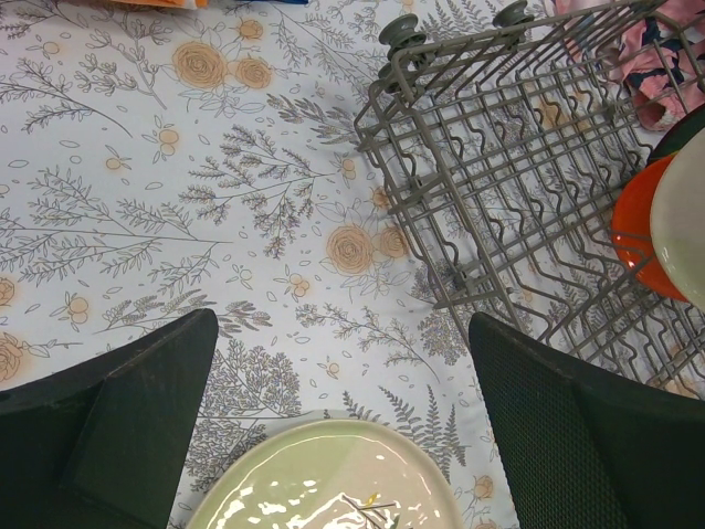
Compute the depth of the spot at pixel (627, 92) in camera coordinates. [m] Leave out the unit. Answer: 0.517
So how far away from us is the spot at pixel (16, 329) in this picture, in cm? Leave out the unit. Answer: 25.0
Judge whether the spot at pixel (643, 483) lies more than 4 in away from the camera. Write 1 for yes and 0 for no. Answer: 0
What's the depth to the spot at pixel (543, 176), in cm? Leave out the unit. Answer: 44.1
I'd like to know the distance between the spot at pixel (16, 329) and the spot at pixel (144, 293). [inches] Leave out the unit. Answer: 2.9
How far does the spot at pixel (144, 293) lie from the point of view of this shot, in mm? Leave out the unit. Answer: 281
